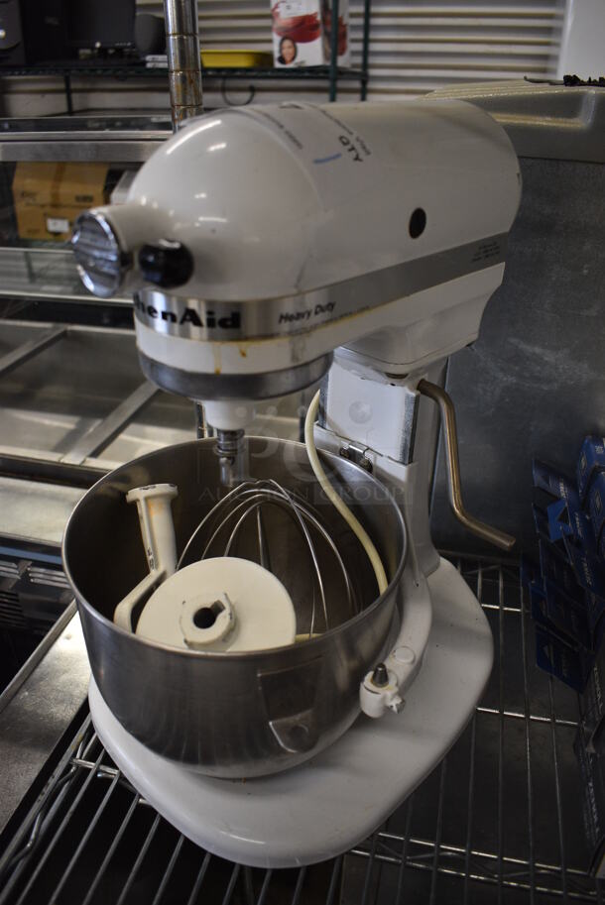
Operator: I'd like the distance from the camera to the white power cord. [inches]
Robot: 27.0
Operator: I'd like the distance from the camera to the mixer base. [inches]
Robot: 24.6
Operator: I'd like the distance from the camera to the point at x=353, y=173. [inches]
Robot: 20.1
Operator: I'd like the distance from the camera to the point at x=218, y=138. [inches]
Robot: 19.2
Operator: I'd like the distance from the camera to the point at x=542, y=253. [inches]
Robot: 30.6
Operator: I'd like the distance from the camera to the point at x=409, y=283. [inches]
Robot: 22.6
